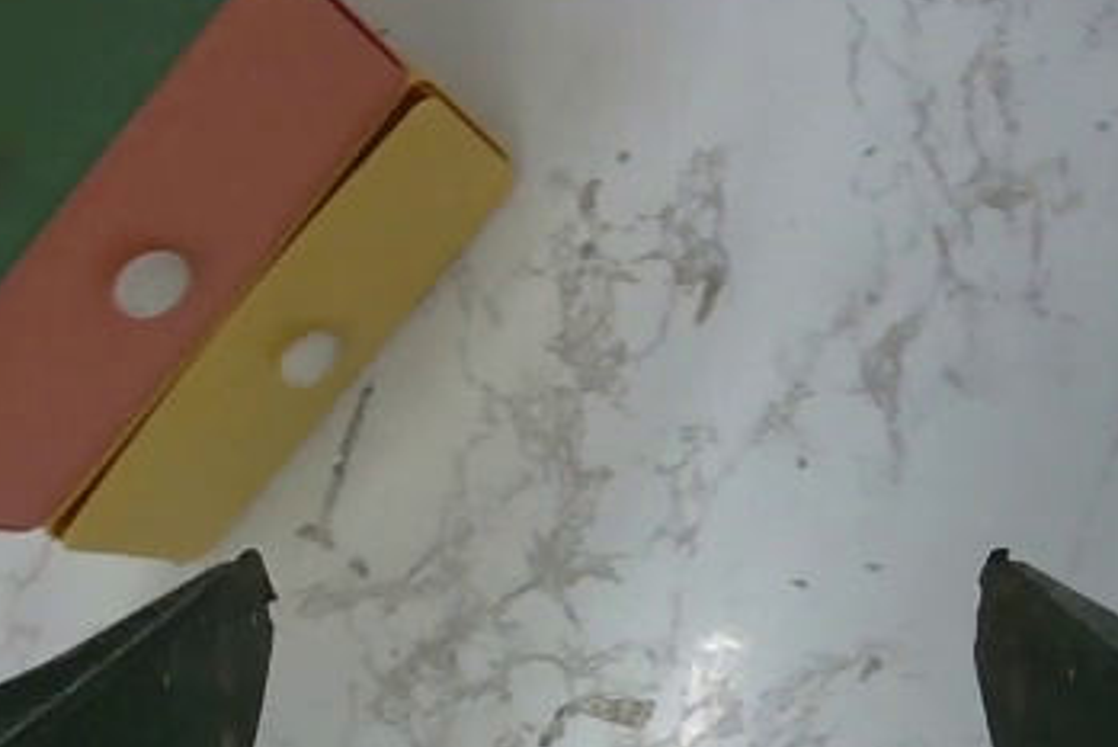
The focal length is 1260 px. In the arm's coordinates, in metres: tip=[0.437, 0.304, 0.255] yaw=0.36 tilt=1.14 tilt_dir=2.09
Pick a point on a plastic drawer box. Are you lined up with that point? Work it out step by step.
Plastic drawer box: at (33, 94)
Going straight down, the gripper lands at: (891, 678)
Offset right in the picture ≈ -0.165 m
Offset up in the picture ≈ 0.127 m
Picture right, in the arm's axes = (cos(yaw), sin(yaw)) = (cos(0.36), sin(0.36)) = (0.936, 0.352)
Picture up, in the arm's axes = (-sin(yaw), cos(yaw)) = (-0.352, 0.936)
Move = offset right × picture right + offset up × picture up = -0.165 × (0.936, 0.352) + 0.127 × (-0.352, 0.936) = (-0.199, 0.061) m
New position = tip + move = (0.437, 0.304) + (-0.199, 0.061) = (0.238, 0.365) m
Distance to move = √((-0.199)² + 0.061²) = 0.208 m
Lined up (within 0.02 m)? 0.208 ≥ 0.02, so no
